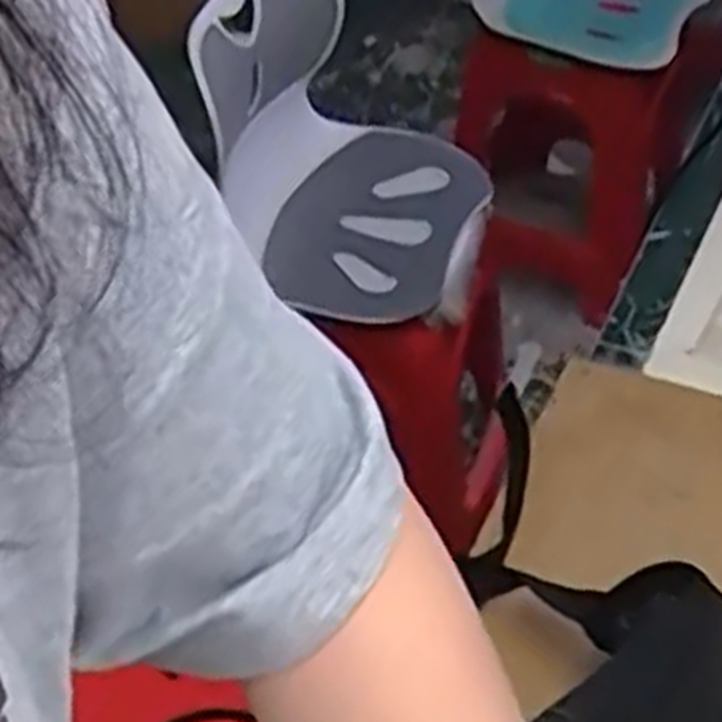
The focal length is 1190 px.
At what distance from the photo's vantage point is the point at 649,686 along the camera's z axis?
1.970 ft

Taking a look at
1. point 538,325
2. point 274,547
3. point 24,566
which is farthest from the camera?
point 538,325

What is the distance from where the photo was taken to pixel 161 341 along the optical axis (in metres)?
0.281

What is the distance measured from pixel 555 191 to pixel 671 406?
51.35 inches

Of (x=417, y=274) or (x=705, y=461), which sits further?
(x=417, y=274)

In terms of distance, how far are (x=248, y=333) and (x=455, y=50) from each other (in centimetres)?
209.8

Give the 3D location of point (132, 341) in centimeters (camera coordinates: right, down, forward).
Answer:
(-5.1, -0.5, 27.5)

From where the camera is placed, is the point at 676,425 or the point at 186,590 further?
the point at 676,425

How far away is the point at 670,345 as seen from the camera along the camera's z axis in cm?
83.2

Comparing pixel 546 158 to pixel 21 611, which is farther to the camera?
pixel 546 158

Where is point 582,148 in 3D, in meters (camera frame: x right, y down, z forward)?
(0.375, -0.360, 1.992)

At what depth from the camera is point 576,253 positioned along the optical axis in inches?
69.63

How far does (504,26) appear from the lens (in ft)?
5.173

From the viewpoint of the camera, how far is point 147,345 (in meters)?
0.280

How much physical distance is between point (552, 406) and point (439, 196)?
1.861 ft

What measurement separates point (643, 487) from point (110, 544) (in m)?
0.515

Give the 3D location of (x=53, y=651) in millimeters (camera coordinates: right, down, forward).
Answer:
(-69, 65, 278)

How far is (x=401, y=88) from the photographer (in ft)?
7.475

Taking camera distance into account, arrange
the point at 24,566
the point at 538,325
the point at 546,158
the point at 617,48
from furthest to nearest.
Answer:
the point at 546,158 → the point at 538,325 → the point at 617,48 → the point at 24,566

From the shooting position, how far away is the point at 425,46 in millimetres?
2354

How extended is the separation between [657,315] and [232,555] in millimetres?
576

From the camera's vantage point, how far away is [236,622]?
1.094 ft

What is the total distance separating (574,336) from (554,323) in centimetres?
3.7
